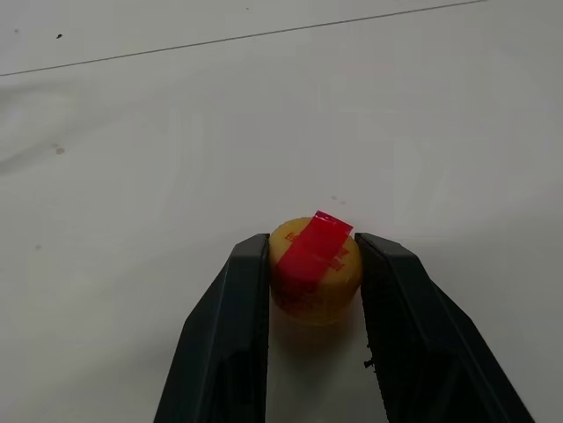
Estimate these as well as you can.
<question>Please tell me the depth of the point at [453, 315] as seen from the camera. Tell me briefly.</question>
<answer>Its depth is about 65 mm.</answer>
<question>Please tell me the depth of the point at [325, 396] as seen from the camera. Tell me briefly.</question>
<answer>Its depth is about 88 mm.</answer>
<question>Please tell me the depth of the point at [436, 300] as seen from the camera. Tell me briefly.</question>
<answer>Its depth is about 66 mm.</answer>
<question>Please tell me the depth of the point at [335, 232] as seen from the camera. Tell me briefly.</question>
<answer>Its depth is about 89 mm.</answer>
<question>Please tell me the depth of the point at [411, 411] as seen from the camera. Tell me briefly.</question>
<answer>Its depth is about 67 mm.</answer>
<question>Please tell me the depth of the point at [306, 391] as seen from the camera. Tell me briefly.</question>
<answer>Its depth is about 89 mm.</answer>
